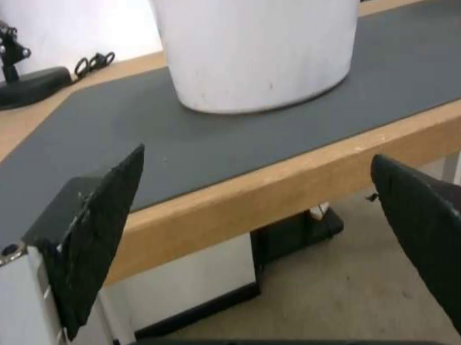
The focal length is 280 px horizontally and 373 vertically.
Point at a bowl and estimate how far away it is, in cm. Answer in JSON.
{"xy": [257, 33], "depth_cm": 22.1}
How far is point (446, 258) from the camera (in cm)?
8.1
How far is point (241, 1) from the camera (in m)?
0.21
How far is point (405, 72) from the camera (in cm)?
28.5
